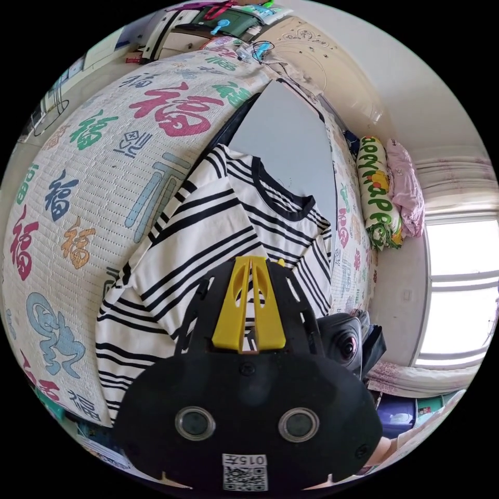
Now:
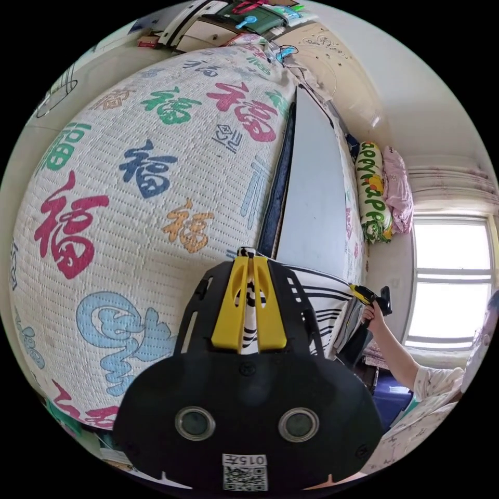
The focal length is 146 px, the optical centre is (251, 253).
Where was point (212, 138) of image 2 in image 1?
[114, 149]
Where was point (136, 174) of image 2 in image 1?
[52, 202]
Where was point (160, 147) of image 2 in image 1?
[70, 173]
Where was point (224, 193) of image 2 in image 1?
[110, 205]
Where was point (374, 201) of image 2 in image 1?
[379, 201]
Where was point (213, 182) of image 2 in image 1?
[101, 195]
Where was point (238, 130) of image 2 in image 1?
[149, 131]
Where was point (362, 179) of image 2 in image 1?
[364, 177]
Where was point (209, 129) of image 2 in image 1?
[114, 141]
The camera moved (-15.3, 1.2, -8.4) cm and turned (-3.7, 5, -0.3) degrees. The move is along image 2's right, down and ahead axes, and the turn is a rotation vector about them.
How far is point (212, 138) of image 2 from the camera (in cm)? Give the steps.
In image 1: (114, 149)
Lens distortion: too large to triangulate
Estimated depth ≈ 17.5 cm
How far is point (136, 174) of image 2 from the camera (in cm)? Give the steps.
In image 1: (52, 202)
Lens distortion: too large to triangulate
Estimated depth ≈ 11.9 cm
